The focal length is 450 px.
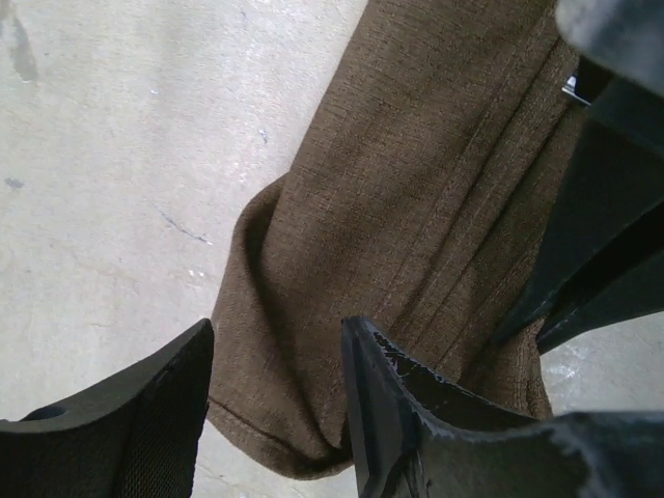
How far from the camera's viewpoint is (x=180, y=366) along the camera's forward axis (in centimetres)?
9.9

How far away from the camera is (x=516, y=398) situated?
15.3 cm

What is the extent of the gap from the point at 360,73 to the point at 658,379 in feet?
0.553

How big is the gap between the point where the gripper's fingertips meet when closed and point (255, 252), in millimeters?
46

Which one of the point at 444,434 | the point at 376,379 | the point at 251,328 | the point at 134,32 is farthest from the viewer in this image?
the point at 134,32

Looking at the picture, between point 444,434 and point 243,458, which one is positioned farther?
point 243,458

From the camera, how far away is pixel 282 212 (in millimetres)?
180

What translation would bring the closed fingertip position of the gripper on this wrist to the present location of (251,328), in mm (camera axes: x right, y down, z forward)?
(-16, 5, 29)

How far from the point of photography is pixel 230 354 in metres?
0.177

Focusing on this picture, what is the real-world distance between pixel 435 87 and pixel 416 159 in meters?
0.028

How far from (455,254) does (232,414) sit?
110mm

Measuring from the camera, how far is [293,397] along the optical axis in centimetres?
17.8

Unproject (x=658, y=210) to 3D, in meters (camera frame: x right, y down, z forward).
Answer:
(0.076, -0.009, 0.108)

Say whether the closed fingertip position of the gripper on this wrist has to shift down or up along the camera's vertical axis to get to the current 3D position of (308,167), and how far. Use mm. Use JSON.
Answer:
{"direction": "up", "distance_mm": 59}

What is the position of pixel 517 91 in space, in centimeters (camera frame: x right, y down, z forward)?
(6.9, -5.9, 17.1)

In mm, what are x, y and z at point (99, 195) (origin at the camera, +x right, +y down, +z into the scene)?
(-115, -26, 214)

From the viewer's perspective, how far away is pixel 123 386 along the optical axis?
0.281ft

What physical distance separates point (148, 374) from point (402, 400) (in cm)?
5.3

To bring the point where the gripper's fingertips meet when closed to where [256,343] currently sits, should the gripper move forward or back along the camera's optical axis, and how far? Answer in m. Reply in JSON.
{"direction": "forward", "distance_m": 0.029}

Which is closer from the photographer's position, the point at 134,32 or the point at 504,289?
the point at 504,289

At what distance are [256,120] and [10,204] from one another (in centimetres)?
14.0

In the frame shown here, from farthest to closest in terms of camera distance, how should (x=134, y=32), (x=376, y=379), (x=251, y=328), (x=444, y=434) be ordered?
1. (x=134, y=32)
2. (x=251, y=328)
3. (x=376, y=379)
4. (x=444, y=434)

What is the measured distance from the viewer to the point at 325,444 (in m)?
0.179

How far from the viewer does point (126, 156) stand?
21.0 cm

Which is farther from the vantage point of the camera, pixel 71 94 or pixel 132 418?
pixel 71 94

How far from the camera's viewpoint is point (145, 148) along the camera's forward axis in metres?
0.208

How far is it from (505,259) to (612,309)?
0.185 feet
